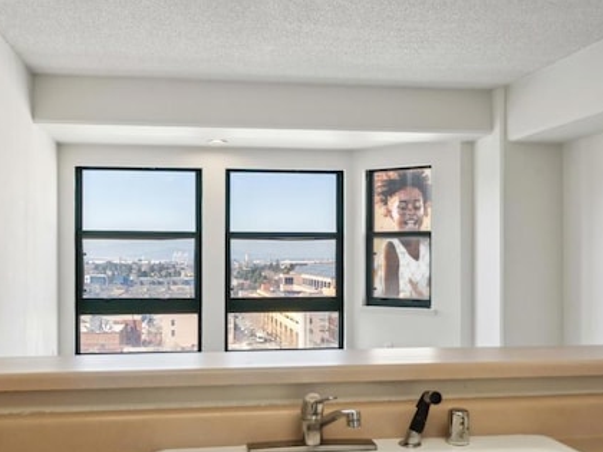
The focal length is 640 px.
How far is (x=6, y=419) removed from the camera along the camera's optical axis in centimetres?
116

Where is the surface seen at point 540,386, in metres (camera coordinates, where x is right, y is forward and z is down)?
(0.48, 1.28, 0.33)

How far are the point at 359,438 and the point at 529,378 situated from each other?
37cm

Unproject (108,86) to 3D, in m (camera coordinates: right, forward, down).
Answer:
(-1.30, 4.39, -0.94)

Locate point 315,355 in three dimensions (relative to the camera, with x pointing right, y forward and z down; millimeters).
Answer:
(29, 1351, 273)

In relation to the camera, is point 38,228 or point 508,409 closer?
point 508,409

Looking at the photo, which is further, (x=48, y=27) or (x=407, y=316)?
(x=407, y=316)

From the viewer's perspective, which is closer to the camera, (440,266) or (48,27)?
(48,27)

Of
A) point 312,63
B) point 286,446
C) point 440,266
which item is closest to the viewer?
point 286,446

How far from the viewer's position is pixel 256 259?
571cm

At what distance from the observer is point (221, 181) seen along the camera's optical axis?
5563 mm

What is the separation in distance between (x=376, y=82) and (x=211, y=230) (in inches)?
77.1

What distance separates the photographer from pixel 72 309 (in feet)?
17.6

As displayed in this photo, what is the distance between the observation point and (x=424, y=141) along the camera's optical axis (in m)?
5.11

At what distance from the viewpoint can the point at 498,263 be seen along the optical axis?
4644 millimetres

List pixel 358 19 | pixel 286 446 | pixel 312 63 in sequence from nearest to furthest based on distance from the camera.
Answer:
pixel 286 446, pixel 358 19, pixel 312 63

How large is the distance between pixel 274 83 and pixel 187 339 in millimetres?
2371

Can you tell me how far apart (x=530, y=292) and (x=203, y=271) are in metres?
2.65

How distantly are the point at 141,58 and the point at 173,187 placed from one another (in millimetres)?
1856

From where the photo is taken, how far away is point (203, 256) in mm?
5494

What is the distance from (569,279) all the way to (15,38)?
12.9 ft

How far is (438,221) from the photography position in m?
5.23

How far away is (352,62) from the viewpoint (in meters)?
3.99
